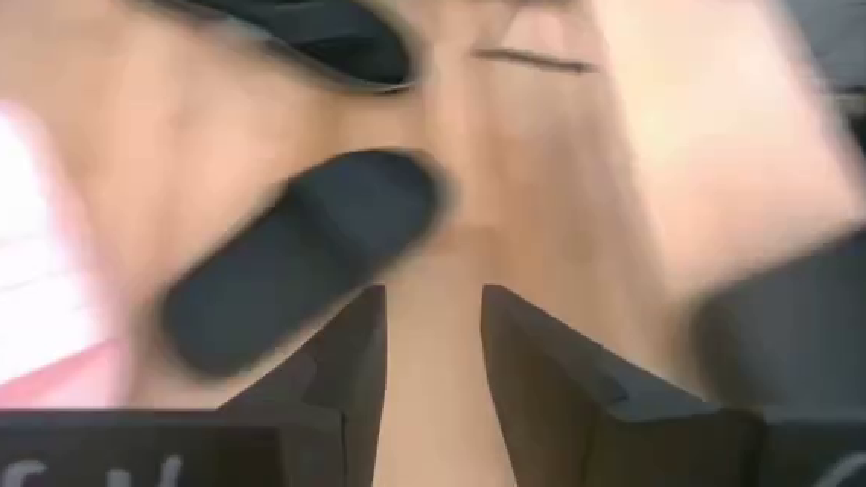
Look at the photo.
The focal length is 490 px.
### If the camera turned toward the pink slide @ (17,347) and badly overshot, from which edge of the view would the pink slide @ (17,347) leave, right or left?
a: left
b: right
b

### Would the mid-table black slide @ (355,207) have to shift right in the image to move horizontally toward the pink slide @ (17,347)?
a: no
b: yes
a

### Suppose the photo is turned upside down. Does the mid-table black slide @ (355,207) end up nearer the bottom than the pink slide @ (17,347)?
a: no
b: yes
b

